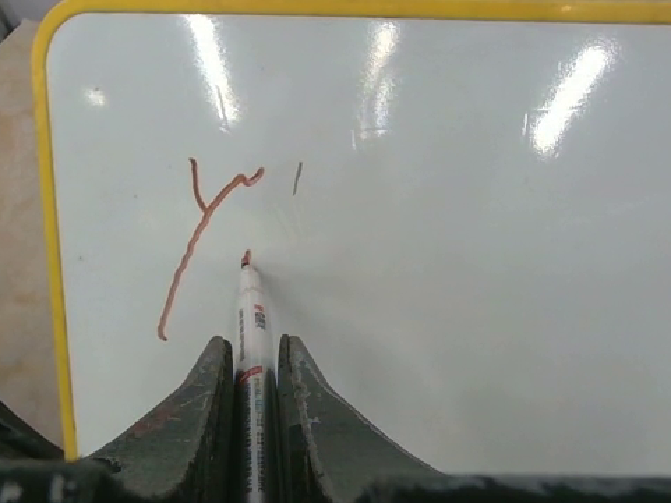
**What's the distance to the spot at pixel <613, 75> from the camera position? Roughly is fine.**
Somewhere near 182 mm.

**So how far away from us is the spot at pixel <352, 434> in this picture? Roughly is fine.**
I'd estimate 89 mm.

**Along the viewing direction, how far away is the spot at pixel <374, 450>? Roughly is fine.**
It's about 83 mm away.

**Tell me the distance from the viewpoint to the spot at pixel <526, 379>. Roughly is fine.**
The camera is 213 mm from the spot at pixel <526, 379>.

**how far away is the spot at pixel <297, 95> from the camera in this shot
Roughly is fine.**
198 mm or so.

